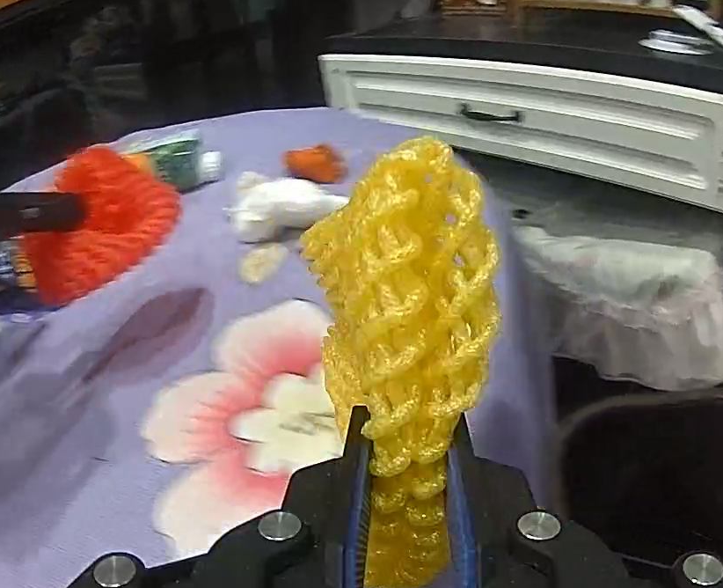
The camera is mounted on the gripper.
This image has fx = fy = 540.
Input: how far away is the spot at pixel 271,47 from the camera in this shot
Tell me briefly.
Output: Estimated at 160cm.
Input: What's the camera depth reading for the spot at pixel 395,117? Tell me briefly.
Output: Somewhere near 91cm.
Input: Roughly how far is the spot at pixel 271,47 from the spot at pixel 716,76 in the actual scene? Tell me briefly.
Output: 141cm or so.
